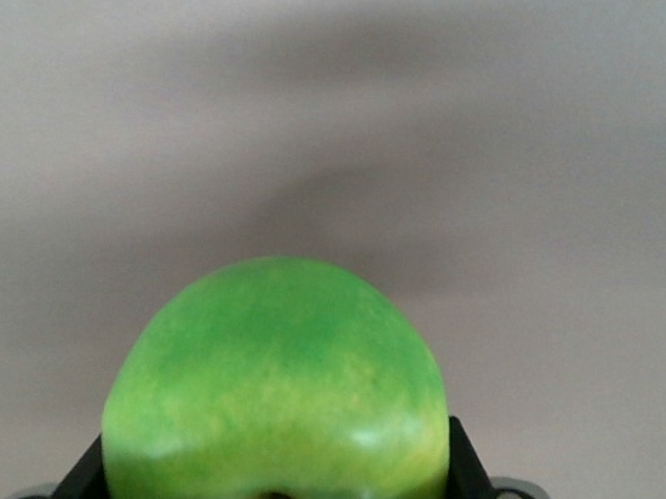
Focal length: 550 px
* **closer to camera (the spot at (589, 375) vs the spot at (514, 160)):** spot at (514, 160)
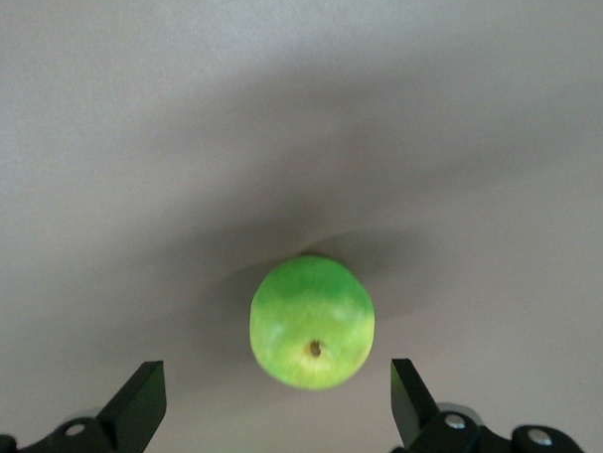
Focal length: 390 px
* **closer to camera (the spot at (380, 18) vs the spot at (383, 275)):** spot at (380, 18)
